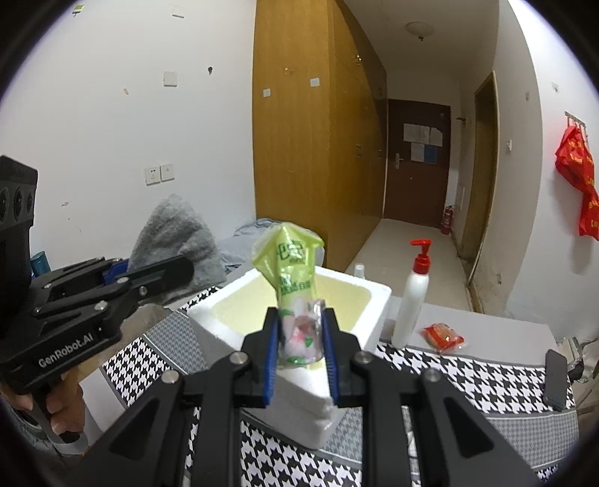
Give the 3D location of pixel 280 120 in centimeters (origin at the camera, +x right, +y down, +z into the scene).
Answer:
(-12.7, -89.1, 132.8)

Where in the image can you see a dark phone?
[556, 378]

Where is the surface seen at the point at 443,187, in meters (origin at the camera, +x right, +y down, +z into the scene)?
(2.283, -1.066, 3.023)

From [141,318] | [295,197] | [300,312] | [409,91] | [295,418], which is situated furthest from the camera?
[409,91]

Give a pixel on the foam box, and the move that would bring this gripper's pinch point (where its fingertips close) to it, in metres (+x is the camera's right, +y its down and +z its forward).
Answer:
(374, 296), offset (0.086, 0.012, 0.125)

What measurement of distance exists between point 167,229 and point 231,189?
142.3cm

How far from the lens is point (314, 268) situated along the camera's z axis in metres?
0.116

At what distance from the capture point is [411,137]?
9.740 feet

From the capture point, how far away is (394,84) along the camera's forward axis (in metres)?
2.708

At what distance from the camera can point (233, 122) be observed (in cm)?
128.0

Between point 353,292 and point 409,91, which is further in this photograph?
point 409,91

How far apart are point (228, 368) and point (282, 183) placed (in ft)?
5.061

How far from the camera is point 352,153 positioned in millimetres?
1691

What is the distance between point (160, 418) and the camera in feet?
0.146

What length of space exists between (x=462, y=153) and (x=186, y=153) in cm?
342.8

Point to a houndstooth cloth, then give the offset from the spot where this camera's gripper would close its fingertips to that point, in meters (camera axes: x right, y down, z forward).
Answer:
[468,378], offset (0.291, 0.178, 0.143)

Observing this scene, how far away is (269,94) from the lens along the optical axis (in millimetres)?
1277

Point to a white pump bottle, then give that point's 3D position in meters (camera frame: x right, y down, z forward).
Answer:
[412,300], at (0.176, 0.071, 0.323)

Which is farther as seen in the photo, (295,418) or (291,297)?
(295,418)

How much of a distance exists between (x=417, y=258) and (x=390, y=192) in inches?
141.54

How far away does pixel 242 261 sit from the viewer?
4.143ft

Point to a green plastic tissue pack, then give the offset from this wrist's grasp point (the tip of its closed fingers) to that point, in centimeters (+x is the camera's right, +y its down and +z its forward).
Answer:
(296, 285), offset (-0.3, -2.2, -2.3)

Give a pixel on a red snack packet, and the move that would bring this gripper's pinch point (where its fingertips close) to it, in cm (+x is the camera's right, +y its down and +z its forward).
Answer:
(444, 337), offset (26.8, 11.8, 21.7)
